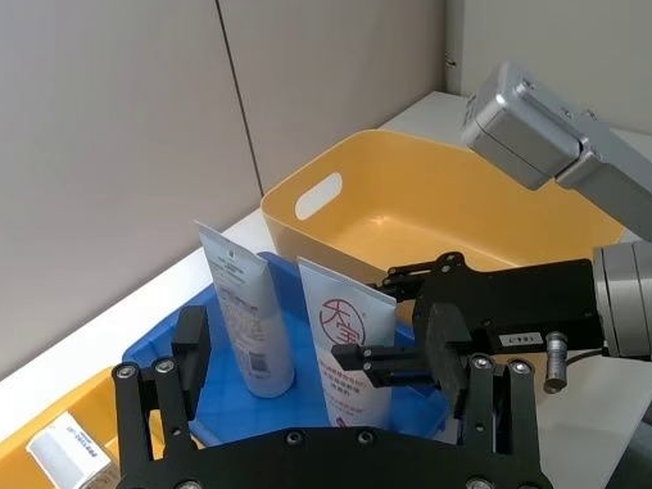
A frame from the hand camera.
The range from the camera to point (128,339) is 52.7 cm.
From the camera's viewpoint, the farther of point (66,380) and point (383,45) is point (383,45).
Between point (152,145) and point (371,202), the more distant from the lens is point (371,202).
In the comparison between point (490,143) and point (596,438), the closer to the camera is point (490,143).
